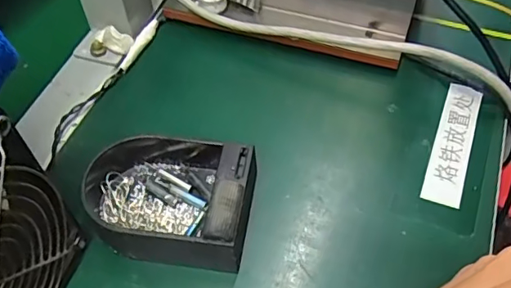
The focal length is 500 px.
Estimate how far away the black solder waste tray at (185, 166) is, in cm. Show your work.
Opposite edges: (80, 194), (253, 194)
Real size ≈ 10.8 cm
Size in the image = 253 - 80 = 173 px
Distance from the camera = focal length × real size / size in the image = 500 × 10.8 / 173 = 31.2 cm
